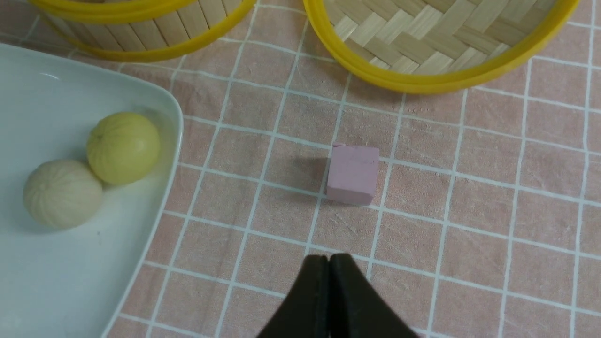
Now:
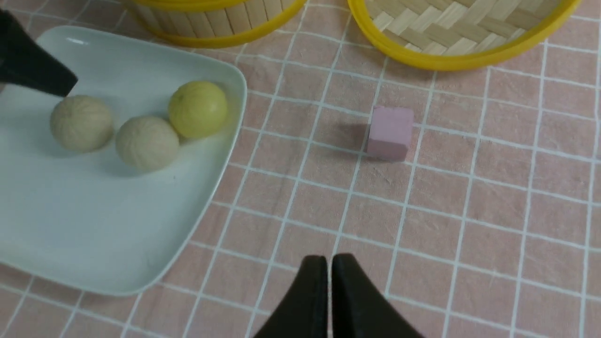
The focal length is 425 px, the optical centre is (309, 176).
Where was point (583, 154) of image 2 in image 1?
[570, 193]
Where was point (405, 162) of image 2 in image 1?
[371, 206]
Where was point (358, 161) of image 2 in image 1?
[318, 206]
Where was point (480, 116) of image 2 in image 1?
[456, 148]
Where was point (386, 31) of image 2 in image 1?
[348, 41]
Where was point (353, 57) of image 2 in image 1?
[311, 73]
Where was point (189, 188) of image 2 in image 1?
[117, 244]
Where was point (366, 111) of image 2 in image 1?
[326, 142]
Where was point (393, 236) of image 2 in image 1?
hidden
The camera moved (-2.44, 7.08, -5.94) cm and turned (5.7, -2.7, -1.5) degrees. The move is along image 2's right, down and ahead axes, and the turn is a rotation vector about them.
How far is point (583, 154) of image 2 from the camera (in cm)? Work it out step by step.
Same point in image 1: (570, 193)
Lens distortion: small
With the camera's turn undone = (570, 193) rotated by (-5.7, 2.7, 1.5) degrees = (600, 244)
Disparity in y = 244 - 154 = 90 px
Pixels from centre = 244 - 176 = 68 px
Depth = (focal length * move down - pixels from centre * move ahead) / disparity = (425 * 7.08 - 68 * (-5.94)) / 90 = (3009 - (-403.92)) / 90 = 3412.92 / 90 = 37.9 cm
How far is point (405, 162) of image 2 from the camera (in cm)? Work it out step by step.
Same point in image 1: (371, 206)
Lens distortion: small
With the camera's turn undone = (371, 206) rotated by (-5.7, 2.7, 1.5) degrees = (391, 251)
Disparity in y = 251 - 162 = 89 px
Pixels from centre = 251 - 176 = 75 px
Depth = (focal length * move down - pixels from centre * move ahead) / disparity = (425 * 7.08 - 75 * (-5.94)) / 89 = (3009 - (-445.5)) / 89 = 3454.5 / 89 = 38.8 cm
